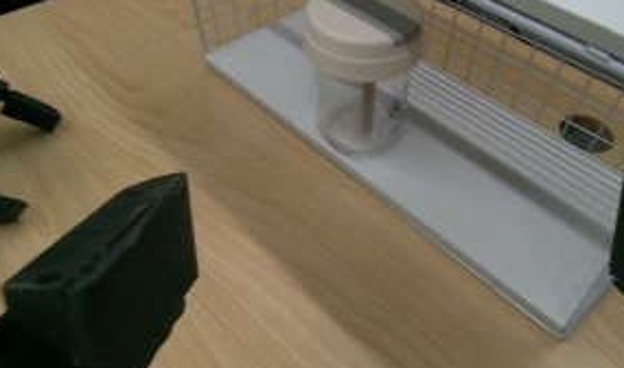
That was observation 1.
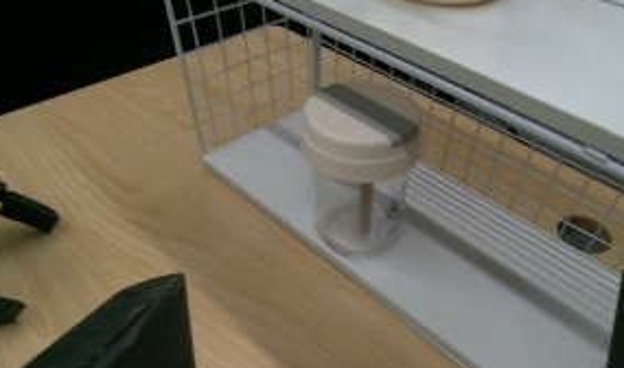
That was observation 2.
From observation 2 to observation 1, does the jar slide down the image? no
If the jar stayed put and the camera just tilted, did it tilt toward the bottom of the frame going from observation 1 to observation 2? no
